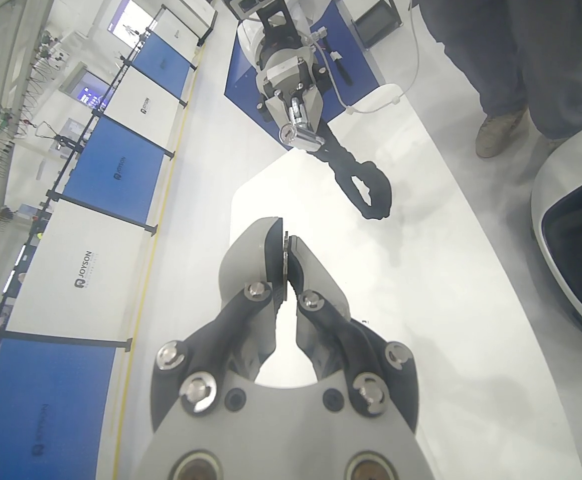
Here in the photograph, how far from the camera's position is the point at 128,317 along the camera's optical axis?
2594 mm

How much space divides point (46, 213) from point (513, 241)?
4009 millimetres

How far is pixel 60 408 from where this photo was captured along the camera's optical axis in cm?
188.6

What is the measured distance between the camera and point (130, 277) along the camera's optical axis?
276.6 cm

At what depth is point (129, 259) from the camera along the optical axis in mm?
2820

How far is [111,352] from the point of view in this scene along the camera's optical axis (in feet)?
7.71

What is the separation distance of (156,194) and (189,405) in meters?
3.94

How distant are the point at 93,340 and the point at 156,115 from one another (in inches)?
136.54

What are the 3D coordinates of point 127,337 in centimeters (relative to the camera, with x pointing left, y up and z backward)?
(178.7, -107.1, -252.4)

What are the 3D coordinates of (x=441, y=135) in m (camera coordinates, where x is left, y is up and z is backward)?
(-0.710, 0.494, -1.098)

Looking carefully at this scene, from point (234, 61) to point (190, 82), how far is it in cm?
500.6

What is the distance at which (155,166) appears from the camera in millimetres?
3523

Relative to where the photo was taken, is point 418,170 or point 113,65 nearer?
point 418,170

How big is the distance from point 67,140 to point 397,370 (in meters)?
6.17

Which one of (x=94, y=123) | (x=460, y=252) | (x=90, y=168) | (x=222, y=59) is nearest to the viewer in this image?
(x=460, y=252)

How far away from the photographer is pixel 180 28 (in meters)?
4.94

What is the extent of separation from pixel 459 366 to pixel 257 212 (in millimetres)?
577

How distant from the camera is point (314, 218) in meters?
0.56

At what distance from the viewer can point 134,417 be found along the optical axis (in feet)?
6.39

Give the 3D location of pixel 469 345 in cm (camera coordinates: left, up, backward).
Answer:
(-23.3, -13.8, -30.4)

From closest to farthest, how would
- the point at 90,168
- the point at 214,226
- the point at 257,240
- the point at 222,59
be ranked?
1. the point at 257,240
2. the point at 214,226
3. the point at 90,168
4. the point at 222,59

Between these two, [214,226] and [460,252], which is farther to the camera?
[214,226]

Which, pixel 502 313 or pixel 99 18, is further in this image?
pixel 99 18
